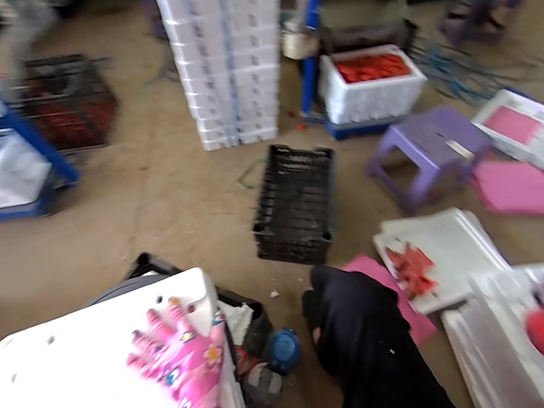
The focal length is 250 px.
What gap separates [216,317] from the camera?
43.2 cm

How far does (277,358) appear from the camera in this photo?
0.56 m

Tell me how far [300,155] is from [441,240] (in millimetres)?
574

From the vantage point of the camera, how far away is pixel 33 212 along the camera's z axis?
3.350 ft

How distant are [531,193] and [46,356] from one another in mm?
1601

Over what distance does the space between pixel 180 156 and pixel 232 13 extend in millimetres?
616

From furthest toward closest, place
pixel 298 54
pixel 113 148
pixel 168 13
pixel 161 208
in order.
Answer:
pixel 113 148 → pixel 161 208 → pixel 298 54 → pixel 168 13

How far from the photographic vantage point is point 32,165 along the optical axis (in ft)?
3.44

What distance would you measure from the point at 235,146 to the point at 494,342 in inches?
45.09

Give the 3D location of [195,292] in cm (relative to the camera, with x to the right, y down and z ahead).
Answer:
(-14.1, 16.3, 46.6)

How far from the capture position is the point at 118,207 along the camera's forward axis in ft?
3.62

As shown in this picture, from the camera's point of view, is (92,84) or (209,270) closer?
(209,270)

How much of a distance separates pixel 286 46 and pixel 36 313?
1299 millimetres

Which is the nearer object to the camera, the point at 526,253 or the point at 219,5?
the point at 219,5

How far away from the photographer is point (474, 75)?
150.3cm

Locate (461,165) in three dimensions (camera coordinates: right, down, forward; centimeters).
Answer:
(65.4, -13.3, 87.3)

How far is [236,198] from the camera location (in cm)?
107.1

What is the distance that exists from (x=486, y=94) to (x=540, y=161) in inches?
21.13

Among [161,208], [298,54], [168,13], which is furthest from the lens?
[161,208]

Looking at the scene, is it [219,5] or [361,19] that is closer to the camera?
[219,5]

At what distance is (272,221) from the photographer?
0.79m

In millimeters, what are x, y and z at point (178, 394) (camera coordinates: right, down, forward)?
(-130, 266, 354)

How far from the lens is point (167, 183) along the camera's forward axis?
3.729 ft
